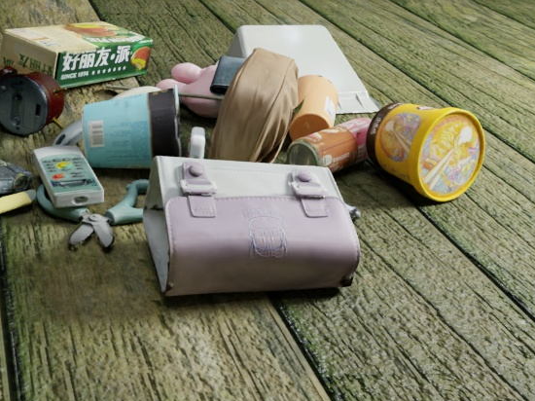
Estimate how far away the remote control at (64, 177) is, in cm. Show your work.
Opposite edges: (33, 150), (103, 202)
True span across the view ≈ 10.0 cm
Span in pixels = √((103 − 33)² + (202 − 150)²) = 87 px
Focal length ≈ 890 px
Distance = focal length × true span / span in pixels = 890 × 10.0 / 87 = 102.3 cm
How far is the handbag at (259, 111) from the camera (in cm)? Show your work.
Opposite edges: (276, 53), (238, 161)
True span across the view ≈ 14.8 cm
Span in pixels = √((276 − 238)² + (161 − 53)²) = 114 px
Distance = focal length × true span / span in pixels = 890 × 14.8 / 114 = 115.5 cm
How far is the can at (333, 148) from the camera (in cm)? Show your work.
Opposite edges: (285, 162), (368, 131)
True span across the view ≈ 11.7 cm
Span in pixels = √((368 − 285)² + (162 − 131)²) = 89 px
Distance = focal length × true span / span in pixels = 890 × 11.7 / 89 = 117.0 cm
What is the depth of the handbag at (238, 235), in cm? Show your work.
Opposite edges: (143, 225), (355, 225)
True span across the view ≈ 21.5 cm
Span in pixels = 355 − 143 = 212 px
Distance = focal length × true span / span in pixels = 890 × 21.5 / 212 = 90.3 cm
